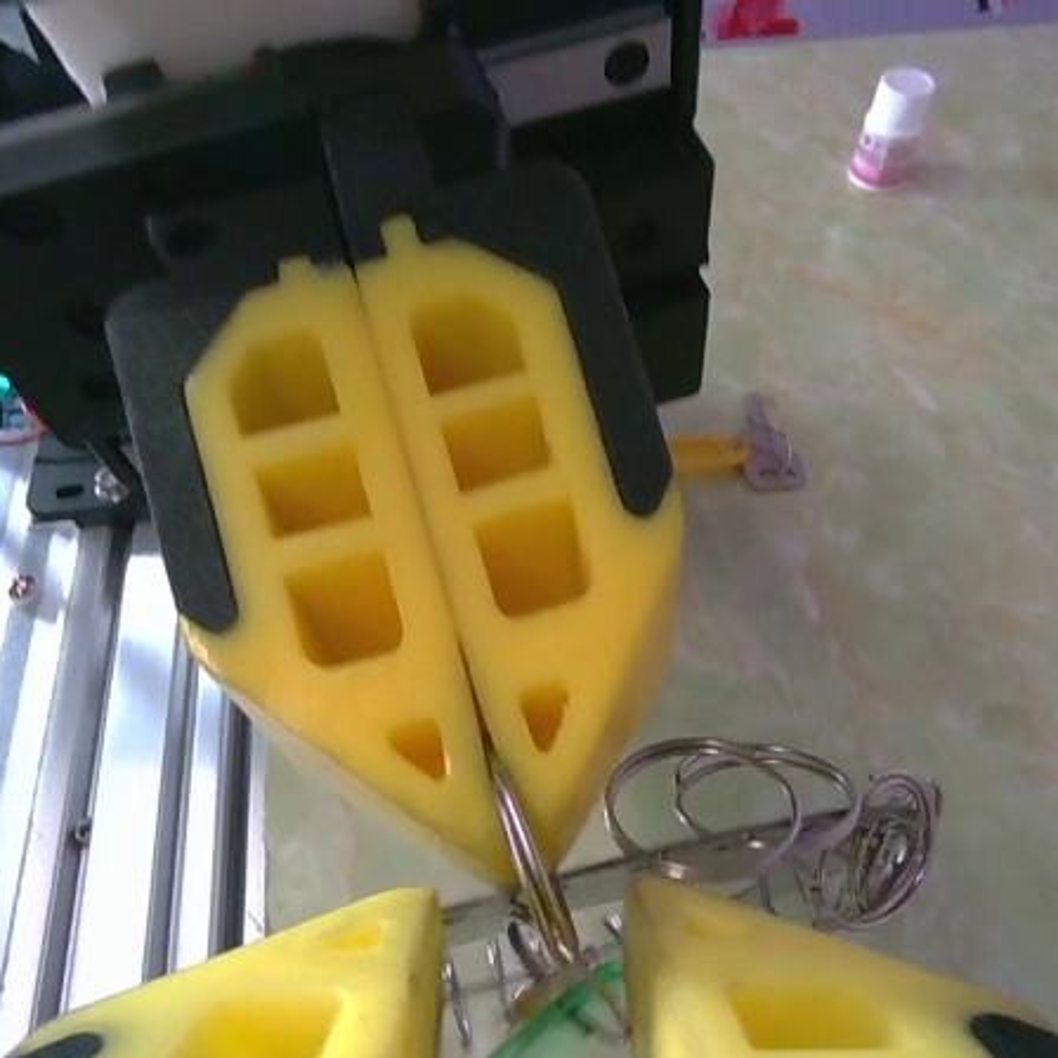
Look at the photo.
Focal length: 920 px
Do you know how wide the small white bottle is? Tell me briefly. Close to 2.8 cm.
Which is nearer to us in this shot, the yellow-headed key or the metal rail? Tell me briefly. The metal rail.
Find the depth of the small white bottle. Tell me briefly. Maybe 44.0 cm.
